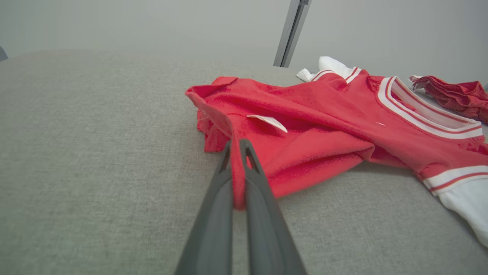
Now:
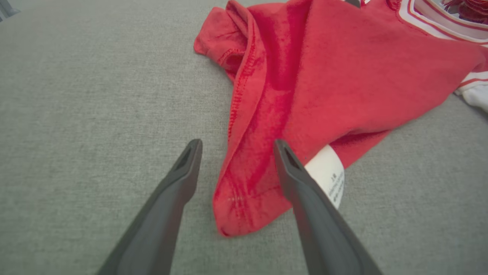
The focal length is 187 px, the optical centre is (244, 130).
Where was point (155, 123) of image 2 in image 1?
[127, 265]
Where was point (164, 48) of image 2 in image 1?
[147, 145]
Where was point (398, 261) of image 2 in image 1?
out of view
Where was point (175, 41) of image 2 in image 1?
[160, 136]
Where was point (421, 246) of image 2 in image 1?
out of view
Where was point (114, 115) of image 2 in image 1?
[79, 252]
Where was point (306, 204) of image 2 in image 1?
on the gripper
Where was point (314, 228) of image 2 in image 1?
on the gripper
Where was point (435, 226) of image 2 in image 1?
out of view
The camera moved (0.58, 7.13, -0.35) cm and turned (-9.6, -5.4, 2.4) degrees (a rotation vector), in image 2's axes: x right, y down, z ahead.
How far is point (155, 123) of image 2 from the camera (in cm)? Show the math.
In image 1: (127, 265)
Lens distortion: too large to triangulate
Depth ≈ 13.4 cm
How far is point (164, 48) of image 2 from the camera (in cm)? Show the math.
In image 1: (147, 145)
Lens distortion: small
Without the rotation = (147, 145) rotated by (9.6, 5.4, -2.4) degrees = (169, 117)
Parallax in y = 117 − 48 = 69 px
Pixels from centre = 117 − 130 = -13 px
Depth = (focal length × move down − pixels from centre × move ahead) / parallax = (187 × 7.13 − (-13) × (-0.35)) / 69 = (1333.31 − 4.55) / 69 = 1328.76 / 69 = 19.3 cm
